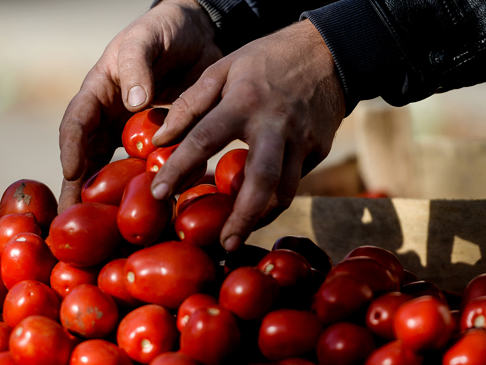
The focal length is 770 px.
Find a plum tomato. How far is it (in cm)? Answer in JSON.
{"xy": [168, 272], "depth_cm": 59.9}
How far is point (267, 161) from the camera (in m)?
0.615
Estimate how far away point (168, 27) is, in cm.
86.2
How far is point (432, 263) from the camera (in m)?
0.868
